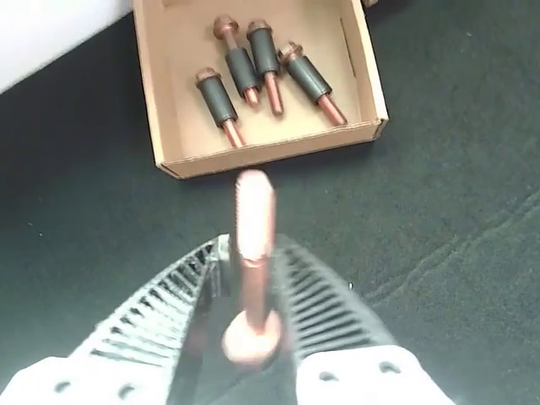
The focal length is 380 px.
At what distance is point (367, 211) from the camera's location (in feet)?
0.847

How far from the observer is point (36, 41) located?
0.908ft

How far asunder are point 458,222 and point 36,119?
30.1 cm

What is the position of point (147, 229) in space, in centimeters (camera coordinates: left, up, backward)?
(7.9, -2.2, -26.4)

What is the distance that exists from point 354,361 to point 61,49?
30.0 cm

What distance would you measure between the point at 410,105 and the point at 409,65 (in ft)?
0.099

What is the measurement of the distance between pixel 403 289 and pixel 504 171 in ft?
0.341

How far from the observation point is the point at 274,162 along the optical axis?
0.875 ft

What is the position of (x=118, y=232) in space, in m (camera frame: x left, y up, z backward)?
(0.099, -0.024, -0.264)

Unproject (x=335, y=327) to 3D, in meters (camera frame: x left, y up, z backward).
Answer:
(-0.018, -0.032, -0.095)

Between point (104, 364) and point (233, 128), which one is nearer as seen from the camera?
point (104, 364)

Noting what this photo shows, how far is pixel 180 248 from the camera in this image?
26.1cm

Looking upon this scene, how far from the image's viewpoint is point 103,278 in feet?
0.853

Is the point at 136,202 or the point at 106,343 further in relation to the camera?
the point at 136,202

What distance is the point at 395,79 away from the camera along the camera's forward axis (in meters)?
0.272

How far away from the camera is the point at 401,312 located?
0.247 meters

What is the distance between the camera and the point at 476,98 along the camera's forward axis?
266mm

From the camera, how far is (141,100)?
0.915ft

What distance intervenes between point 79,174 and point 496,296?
11.37 inches

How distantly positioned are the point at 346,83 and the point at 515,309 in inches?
7.08

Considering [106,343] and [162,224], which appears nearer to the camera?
[106,343]
